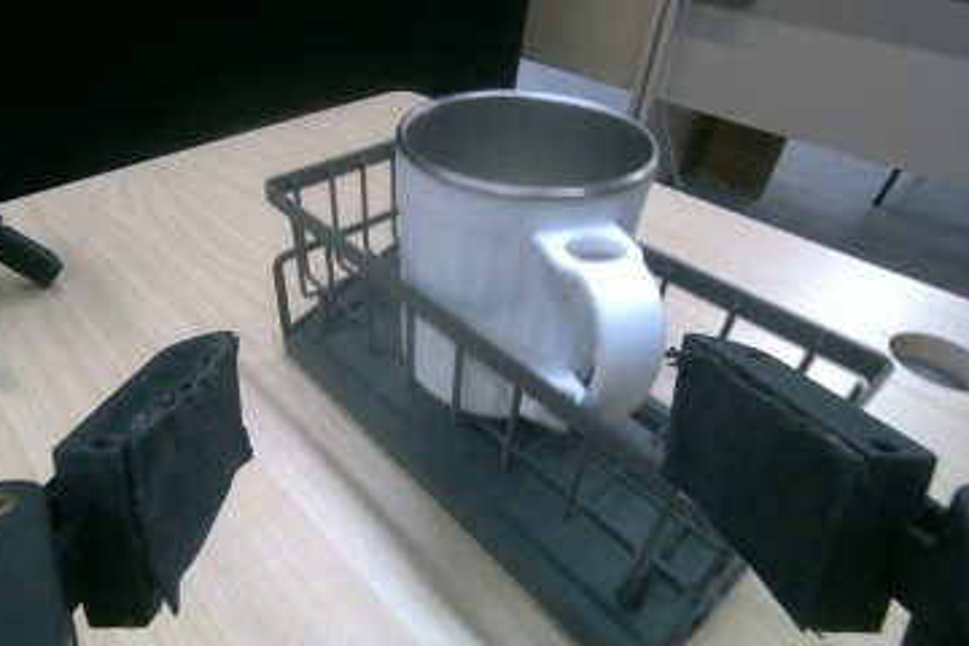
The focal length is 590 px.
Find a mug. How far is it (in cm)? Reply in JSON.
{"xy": [504, 254], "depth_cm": 17.7}
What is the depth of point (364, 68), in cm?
113.3
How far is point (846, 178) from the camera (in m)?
2.03
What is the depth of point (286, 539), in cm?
24.3
